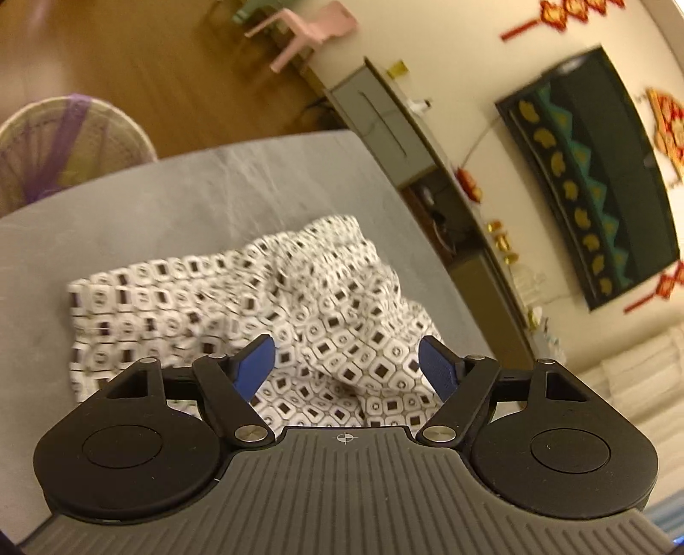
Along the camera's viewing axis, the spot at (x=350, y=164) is 0.43 meters out.
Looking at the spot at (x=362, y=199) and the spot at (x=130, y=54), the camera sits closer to the spot at (x=362, y=199).
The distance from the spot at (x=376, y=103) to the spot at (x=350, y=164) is 1.11 meters.
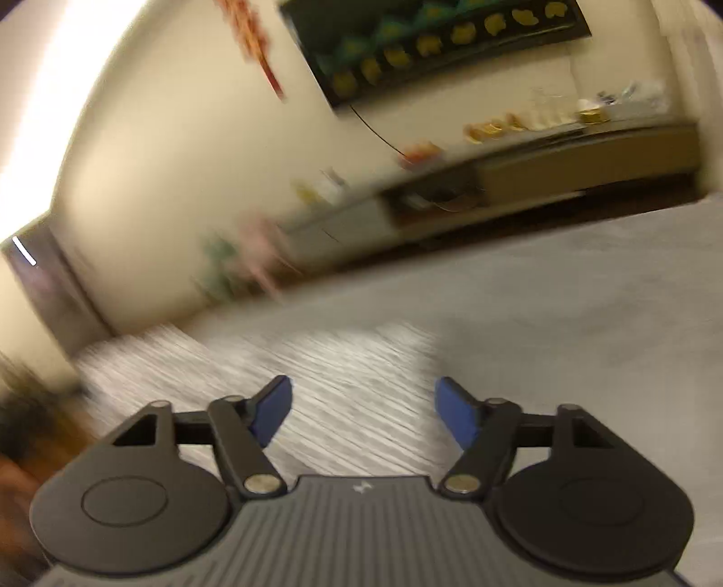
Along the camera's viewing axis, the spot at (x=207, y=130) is 1.89 meters out.
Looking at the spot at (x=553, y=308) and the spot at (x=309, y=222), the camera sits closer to the spot at (x=553, y=308).
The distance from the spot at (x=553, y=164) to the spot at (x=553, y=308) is 1.20 meters.
